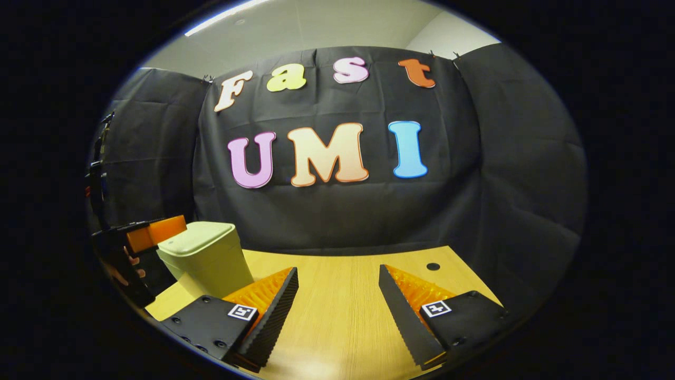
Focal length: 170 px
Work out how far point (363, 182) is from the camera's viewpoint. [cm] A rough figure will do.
about 79 cm

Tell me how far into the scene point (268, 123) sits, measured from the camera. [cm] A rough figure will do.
about 76 cm

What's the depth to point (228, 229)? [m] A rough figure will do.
about 0.38 m

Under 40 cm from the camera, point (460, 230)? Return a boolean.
false

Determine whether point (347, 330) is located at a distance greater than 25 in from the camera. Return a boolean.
false

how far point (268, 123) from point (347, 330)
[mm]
about 1033 mm

